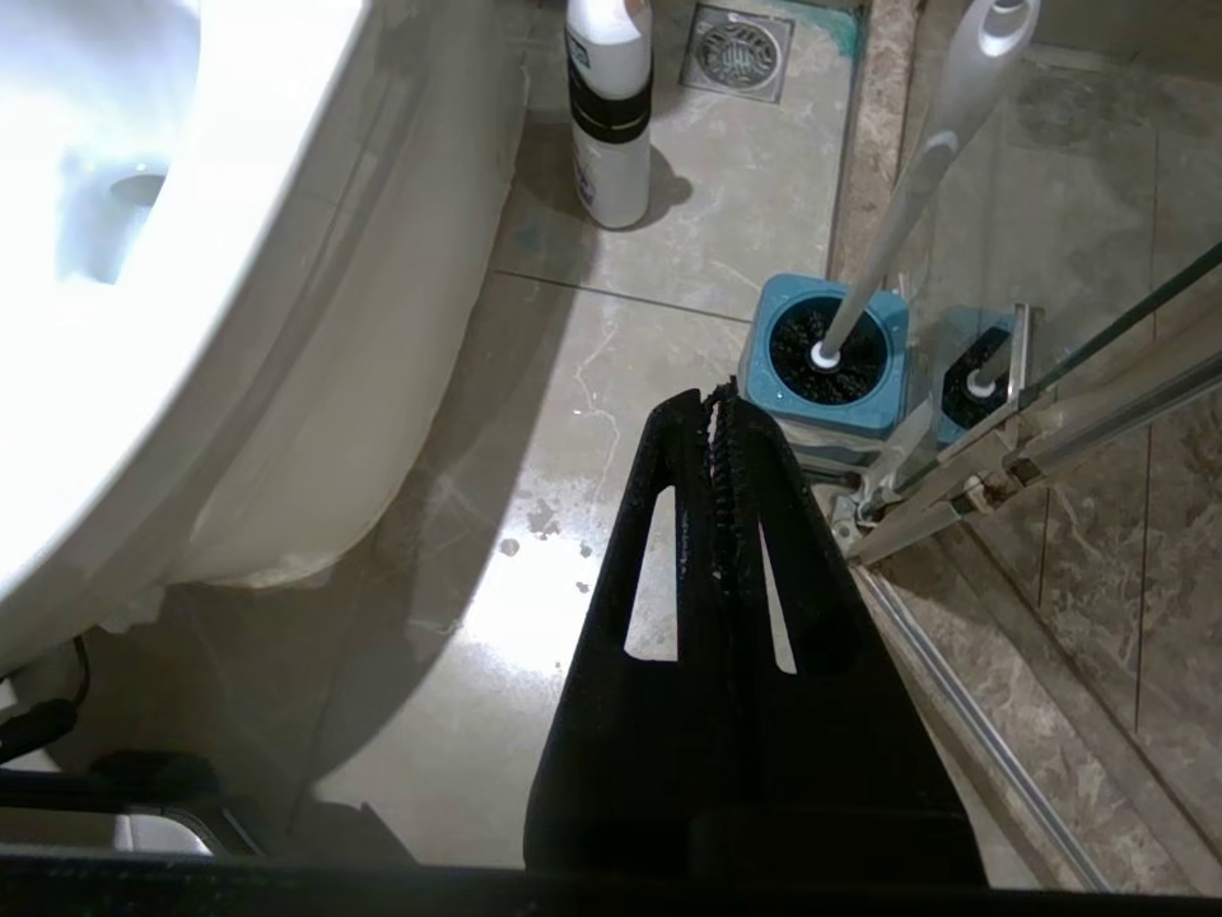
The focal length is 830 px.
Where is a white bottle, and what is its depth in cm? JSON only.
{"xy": [610, 116], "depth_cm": 58.9}
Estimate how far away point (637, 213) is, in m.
0.713
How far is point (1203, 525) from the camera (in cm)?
64.1
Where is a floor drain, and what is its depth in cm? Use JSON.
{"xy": [742, 50], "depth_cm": 78.7}
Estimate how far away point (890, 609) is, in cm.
59.2
